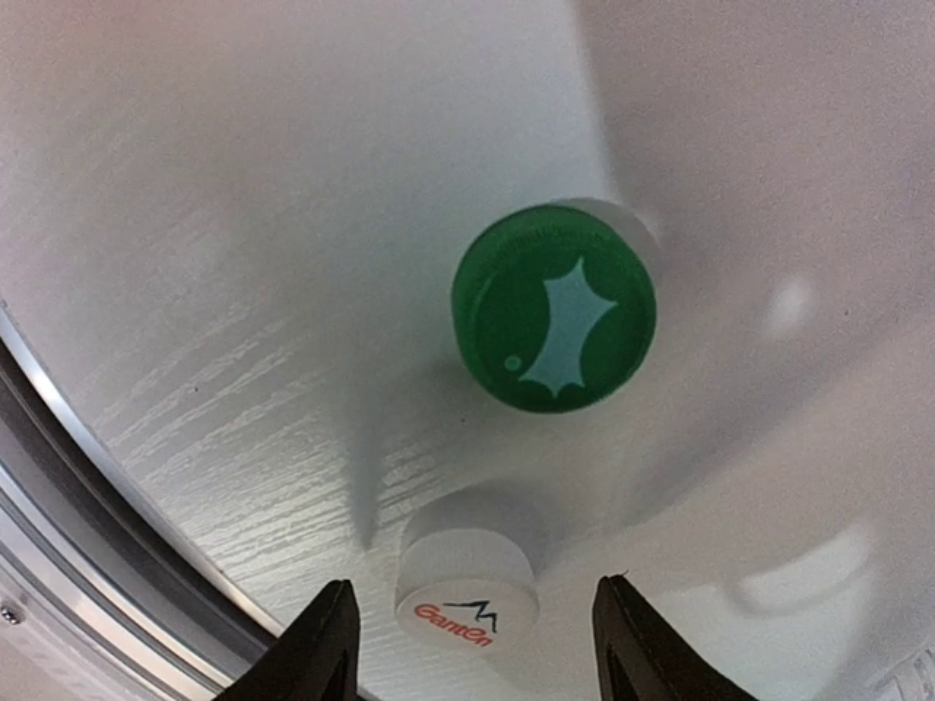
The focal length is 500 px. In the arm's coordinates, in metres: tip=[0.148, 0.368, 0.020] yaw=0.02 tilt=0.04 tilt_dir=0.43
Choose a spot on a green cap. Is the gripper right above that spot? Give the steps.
Green cap: at (552, 300)
Where the gripper would land: (475, 605)
Error right in the picture ≈ 0.011 m
Error up in the picture ≈ 0.065 m
Picture right, in the arm's axes = (cos(yaw), sin(yaw)) = (cos(0.02), sin(0.02)) = (1.000, 0.020)
Picture up, in the arm's axes = (-sin(yaw), cos(yaw)) = (-0.020, 1.000)
Move = error right × picture right + error up × picture up = 0.011 × (1.000, 0.020) + 0.065 × (-0.020, 1.000) = (0.010, 0.065) m
Target = tip + move = (0.148, 0.368) + (0.010, 0.065) = (0.158, 0.433) m
Distance to move = √(0.010² + 0.065²) = 0.066 m
Lined up (within 0.02 m)? 0.066 ≥ 0.02, so no
